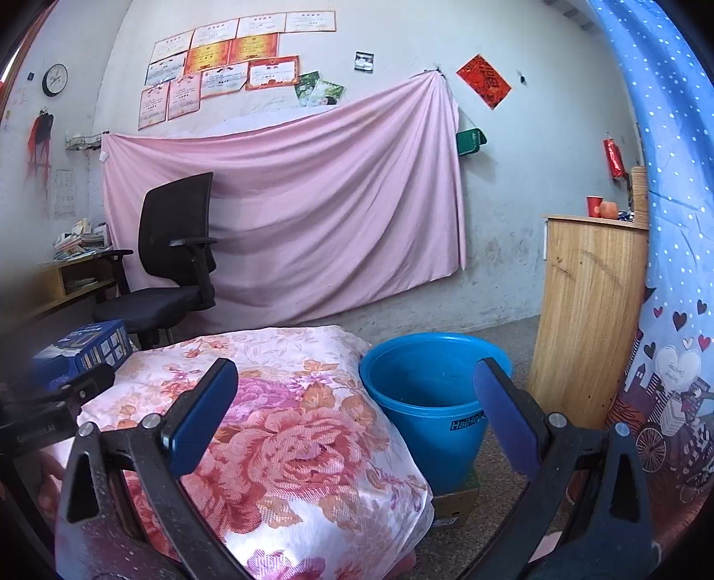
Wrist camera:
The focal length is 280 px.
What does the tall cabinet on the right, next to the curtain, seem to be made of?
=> The cabinet seems to be made of wood.
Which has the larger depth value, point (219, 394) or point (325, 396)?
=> Point (325, 396)
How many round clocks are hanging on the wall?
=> One clock
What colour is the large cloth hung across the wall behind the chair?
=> The large cloth is pink.
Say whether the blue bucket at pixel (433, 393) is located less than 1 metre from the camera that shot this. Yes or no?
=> Yes
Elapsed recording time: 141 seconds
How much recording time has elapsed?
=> 141 seconds
